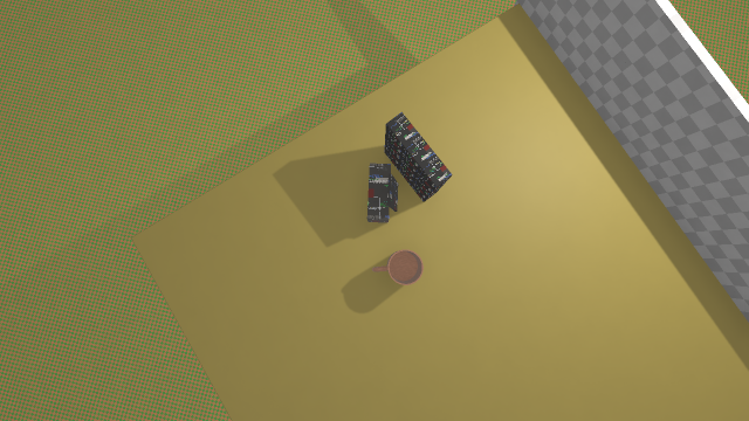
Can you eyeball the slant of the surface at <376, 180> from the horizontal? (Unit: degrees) 0 degrees
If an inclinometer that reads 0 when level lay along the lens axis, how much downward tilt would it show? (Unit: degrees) 84 degrees
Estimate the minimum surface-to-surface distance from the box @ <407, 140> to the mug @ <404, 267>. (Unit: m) 0.13 metres
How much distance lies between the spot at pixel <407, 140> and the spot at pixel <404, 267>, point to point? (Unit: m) 0.34 metres
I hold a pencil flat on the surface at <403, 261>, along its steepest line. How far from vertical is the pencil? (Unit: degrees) 90 degrees
